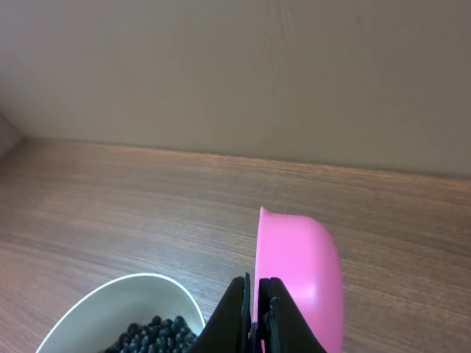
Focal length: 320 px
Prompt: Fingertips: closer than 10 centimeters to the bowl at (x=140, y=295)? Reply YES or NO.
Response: NO.

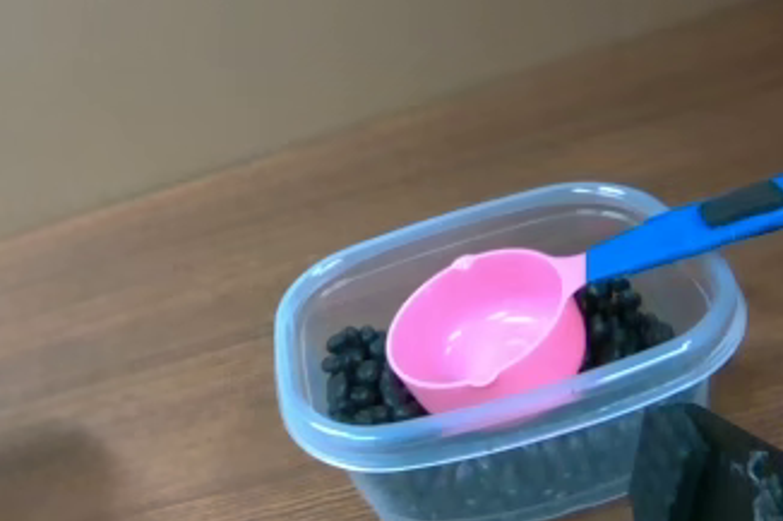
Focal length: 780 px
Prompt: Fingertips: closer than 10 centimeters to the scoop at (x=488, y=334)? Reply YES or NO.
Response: NO.

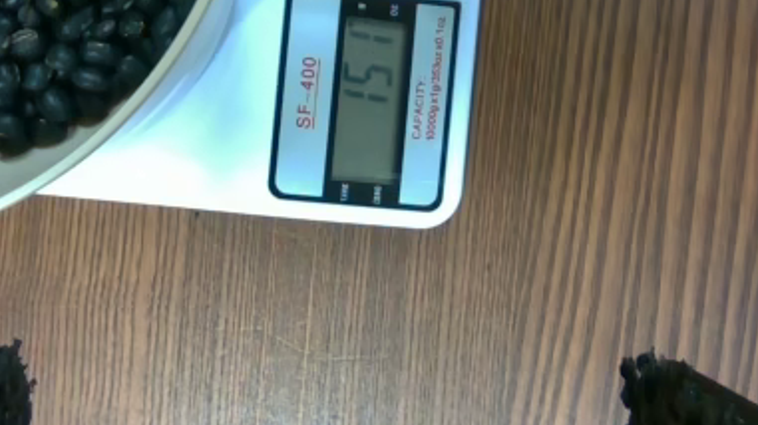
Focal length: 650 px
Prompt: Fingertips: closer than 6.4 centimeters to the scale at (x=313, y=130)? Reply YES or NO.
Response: NO.

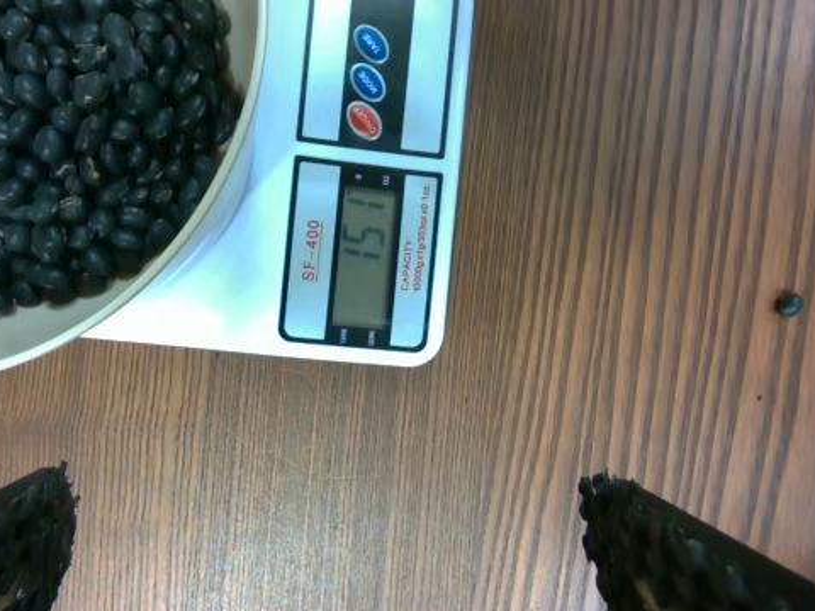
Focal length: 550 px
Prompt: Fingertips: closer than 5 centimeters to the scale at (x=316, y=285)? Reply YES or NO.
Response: NO.

